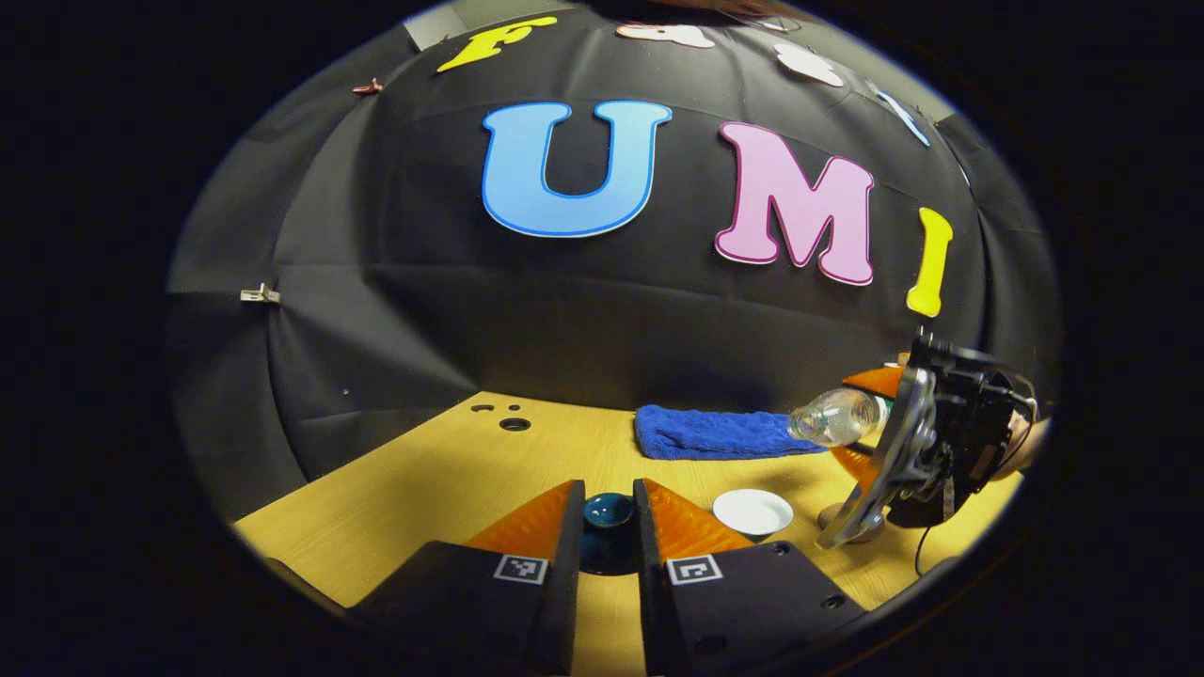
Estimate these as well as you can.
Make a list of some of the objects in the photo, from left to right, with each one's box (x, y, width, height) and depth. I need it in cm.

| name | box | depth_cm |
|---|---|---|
| blue letter U | [483, 101, 189, 136] | 41.4 |
| blue towel | [635, 405, 191, 55] | 44.3 |
| pink letter M | [715, 122, 159, 164] | 38.1 |

